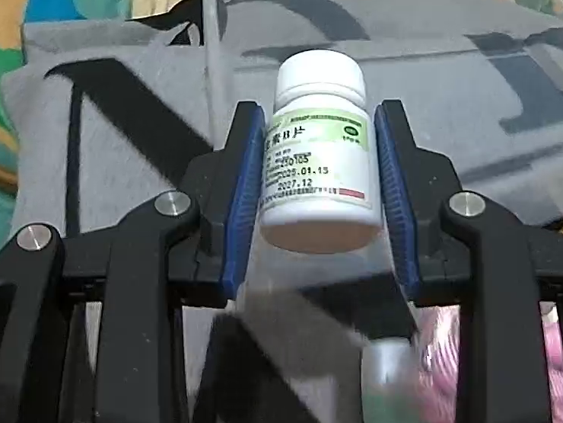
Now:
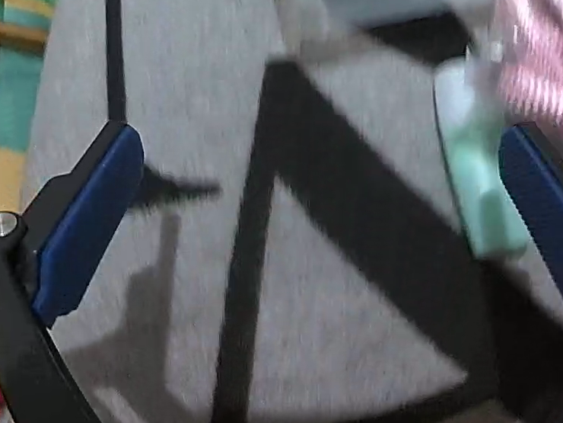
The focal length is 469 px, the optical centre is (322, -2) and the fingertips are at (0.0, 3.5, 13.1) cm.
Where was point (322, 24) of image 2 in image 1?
[268, 281]
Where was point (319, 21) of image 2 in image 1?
[265, 278]
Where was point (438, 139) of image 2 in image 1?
[360, 412]
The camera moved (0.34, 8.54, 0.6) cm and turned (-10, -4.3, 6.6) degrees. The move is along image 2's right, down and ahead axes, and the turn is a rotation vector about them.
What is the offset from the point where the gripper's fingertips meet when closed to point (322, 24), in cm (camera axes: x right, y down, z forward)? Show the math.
Match in image 1: (268, 281)
Lens distortion: too large to triangulate
Estimated depth: about 18.9 cm
Right of the camera = (x - centre x) * depth / focal length = (322 - 322) * 18.9 / 469 = 0.0 cm
Down from the camera = (y - centre y) * depth / focal length = (24 - (-2)) * 18.9 / 469 = 1.0 cm
From the fingertips = (right, down, depth) - fingertips = (0.0, 1.0, 18.9) - (0.0, 3.5, 13.1) = (0.0, -2.5, 5.8) cm
Between the fingers? no
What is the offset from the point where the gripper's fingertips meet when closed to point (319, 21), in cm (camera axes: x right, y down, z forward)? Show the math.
Match in image 1: (265, 278)
Lens distortion: too large to triangulate
Estimated depth: about 18.6 cm
Right of the camera = (x - centre x) * depth / focal length = (319 - 322) * 18.6 / 469 = -0.1 cm
Down from the camera = (y - centre y) * depth / focal length = (21 - (-2)) * 18.6 / 469 = 0.9 cm
From the fingertips = (right, down, depth) - fingertips = (-0.1, 0.9, 18.6) - (0.0, 3.5, 13.1) = (-0.1, -2.6, 5.5) cm
Between the fingers? no
